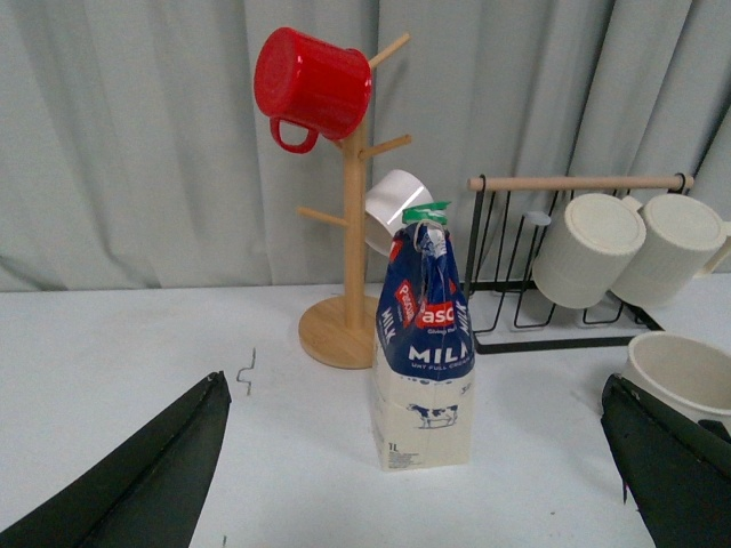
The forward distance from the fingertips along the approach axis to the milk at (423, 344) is 162 mm.
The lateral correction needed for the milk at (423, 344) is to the right.
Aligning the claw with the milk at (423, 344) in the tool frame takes 29 mm right and 117 mm down.
